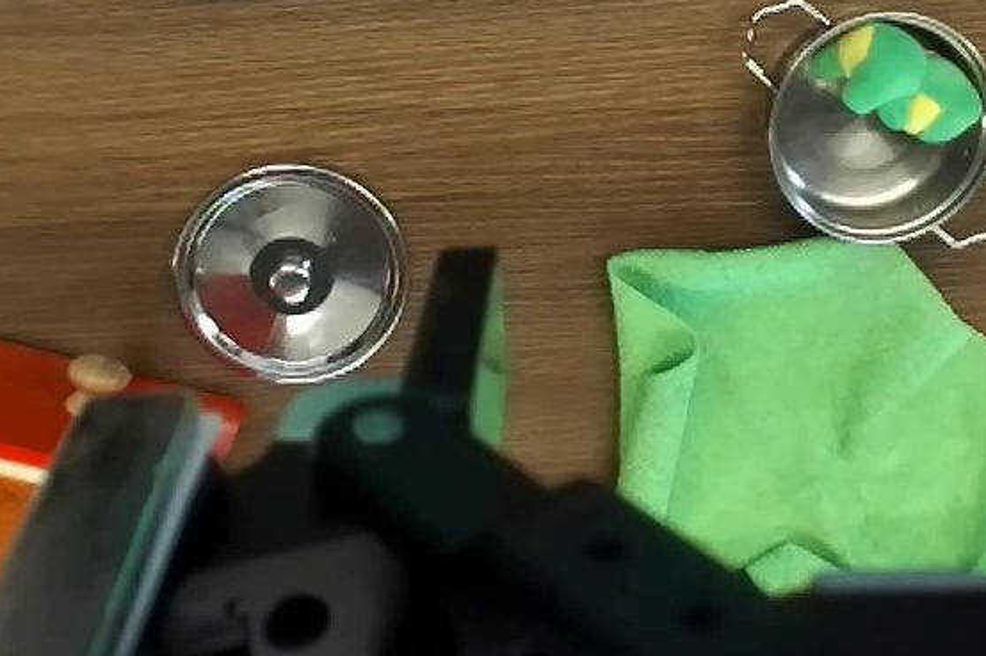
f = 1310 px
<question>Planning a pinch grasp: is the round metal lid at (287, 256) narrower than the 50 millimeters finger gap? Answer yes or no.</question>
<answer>No</answer>
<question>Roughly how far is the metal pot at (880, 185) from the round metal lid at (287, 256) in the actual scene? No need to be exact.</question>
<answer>246 millimeters</answer>
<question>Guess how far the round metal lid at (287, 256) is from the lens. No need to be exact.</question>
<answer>535 millimeters</answer>
